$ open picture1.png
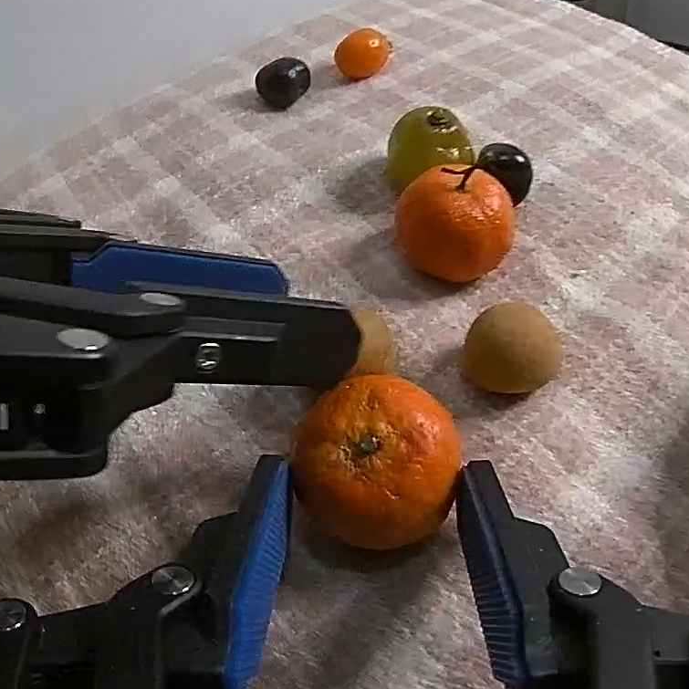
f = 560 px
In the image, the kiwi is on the right.
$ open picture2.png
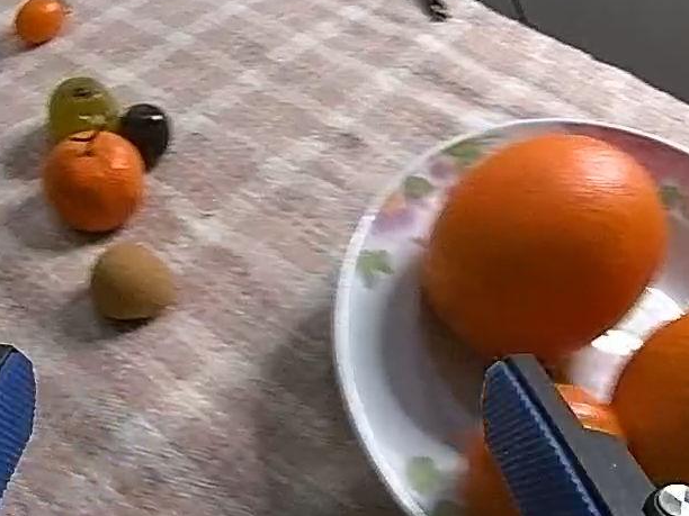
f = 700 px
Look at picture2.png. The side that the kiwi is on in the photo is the left.
